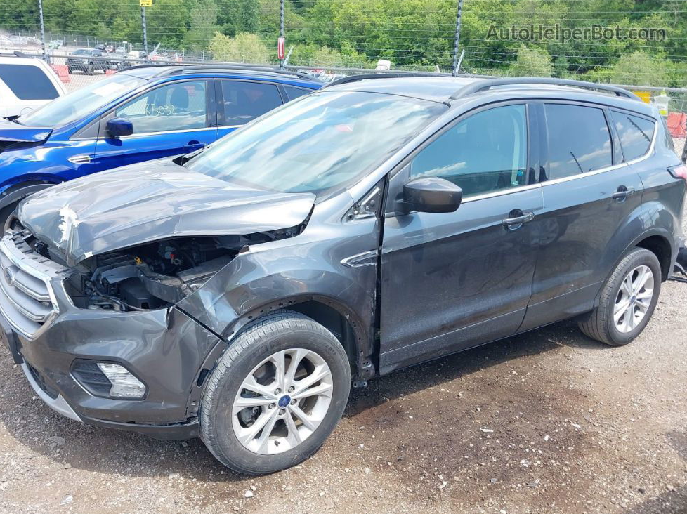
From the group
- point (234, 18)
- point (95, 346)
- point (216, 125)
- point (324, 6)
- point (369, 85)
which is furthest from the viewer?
point (234, 18)

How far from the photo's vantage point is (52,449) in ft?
10.2

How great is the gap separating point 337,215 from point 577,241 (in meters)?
1.82

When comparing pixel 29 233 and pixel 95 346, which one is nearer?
pixel 95 346

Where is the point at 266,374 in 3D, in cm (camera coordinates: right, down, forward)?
(-37, 57, 296)

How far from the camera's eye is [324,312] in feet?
10.5

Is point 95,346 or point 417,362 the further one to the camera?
point 417,362

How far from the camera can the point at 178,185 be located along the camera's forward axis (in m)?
3.38

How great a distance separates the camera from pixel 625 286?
4.58 m

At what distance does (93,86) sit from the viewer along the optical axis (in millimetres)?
6511

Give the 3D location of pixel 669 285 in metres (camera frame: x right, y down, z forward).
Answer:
(3.28, 0.29, 6.25)

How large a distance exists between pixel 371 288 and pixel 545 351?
2112mm

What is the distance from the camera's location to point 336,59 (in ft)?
69.4

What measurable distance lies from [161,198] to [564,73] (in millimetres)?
20387

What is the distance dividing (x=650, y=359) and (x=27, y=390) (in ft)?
14.1

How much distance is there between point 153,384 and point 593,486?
2.22 m

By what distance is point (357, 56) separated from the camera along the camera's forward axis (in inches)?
799

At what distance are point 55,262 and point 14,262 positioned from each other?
0.24 metres

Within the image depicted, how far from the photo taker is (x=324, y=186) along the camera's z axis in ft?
10.6

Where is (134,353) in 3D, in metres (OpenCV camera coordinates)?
(-0.91, 0.42, 2.65)

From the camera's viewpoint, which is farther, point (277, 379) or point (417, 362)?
point (417, 362)

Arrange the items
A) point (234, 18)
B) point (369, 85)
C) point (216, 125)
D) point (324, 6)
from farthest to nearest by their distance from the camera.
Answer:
point (234, 18) → point (324, 6) → point (216, 125) → point (369, 85)

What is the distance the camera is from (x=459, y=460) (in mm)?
3227
